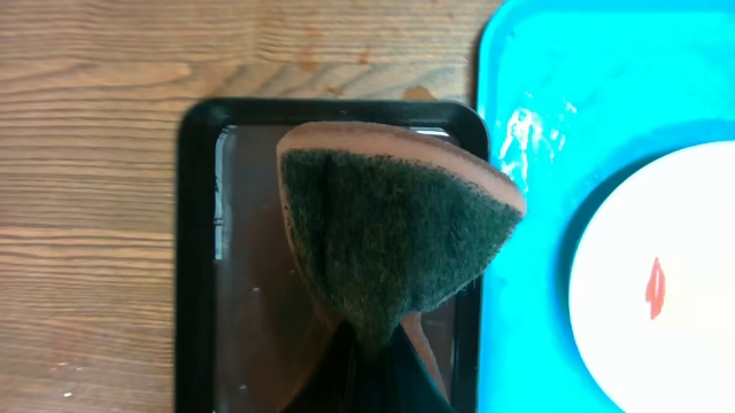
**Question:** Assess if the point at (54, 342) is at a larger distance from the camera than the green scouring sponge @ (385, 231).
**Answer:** yes

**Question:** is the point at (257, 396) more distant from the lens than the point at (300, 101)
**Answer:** yes

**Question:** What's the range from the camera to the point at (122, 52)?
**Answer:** 0.270 metres or so.

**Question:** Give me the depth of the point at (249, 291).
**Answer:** Maybe 0.266 metres.

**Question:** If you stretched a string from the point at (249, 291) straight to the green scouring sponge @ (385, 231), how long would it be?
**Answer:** Around 0.207 metres.

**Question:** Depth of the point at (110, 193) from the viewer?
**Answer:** It's roughly 0.272 metres from the lens.

